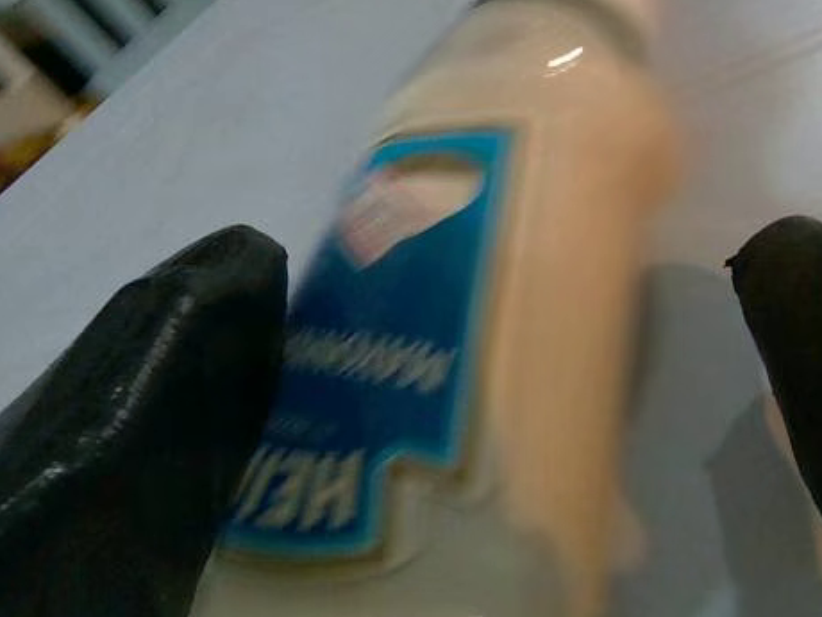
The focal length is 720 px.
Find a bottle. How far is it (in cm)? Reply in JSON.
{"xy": [426, 503], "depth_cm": 7.5}
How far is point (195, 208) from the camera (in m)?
0.197
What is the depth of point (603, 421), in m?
0.088
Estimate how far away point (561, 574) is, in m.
0.075
